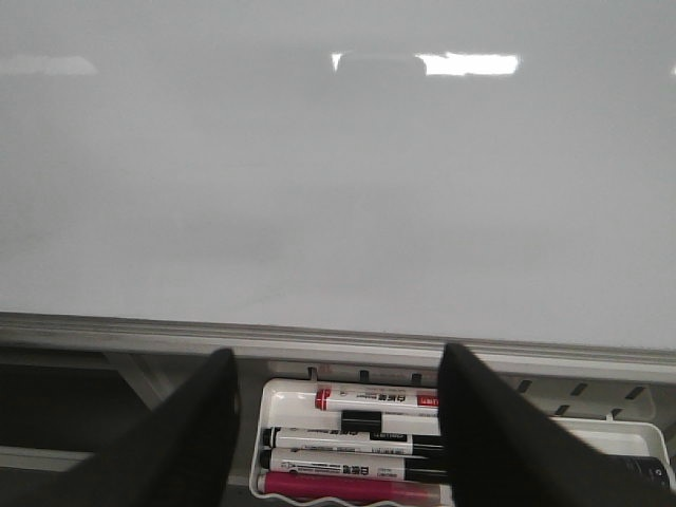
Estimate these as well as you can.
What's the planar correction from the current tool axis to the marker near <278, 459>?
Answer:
left 45 mm, down 214 mm
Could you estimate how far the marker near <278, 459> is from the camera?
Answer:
384 mm
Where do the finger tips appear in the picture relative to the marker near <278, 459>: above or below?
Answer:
above
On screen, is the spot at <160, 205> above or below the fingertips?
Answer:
above
